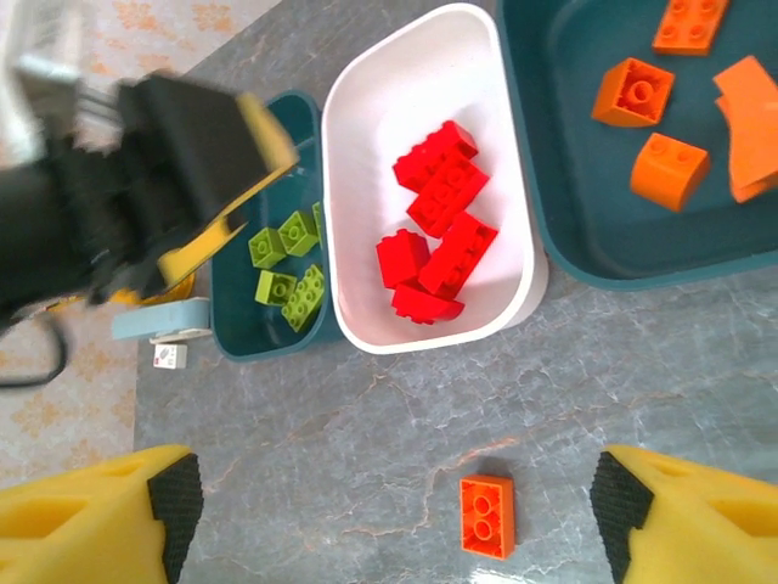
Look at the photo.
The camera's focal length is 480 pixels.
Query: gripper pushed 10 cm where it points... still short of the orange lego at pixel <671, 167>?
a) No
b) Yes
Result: b
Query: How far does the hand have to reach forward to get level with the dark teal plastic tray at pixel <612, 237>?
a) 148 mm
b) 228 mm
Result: b
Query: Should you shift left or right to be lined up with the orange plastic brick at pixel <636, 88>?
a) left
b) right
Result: b
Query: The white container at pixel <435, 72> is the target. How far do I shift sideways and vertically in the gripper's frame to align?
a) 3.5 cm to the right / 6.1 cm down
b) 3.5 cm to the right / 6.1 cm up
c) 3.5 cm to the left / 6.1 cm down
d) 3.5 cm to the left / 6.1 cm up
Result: b
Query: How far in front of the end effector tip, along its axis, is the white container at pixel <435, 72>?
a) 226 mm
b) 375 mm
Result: b
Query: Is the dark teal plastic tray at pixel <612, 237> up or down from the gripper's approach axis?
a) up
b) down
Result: b
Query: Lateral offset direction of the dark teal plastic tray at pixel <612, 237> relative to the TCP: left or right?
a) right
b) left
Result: a
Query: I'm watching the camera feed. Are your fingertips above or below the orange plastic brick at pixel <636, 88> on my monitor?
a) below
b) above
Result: a
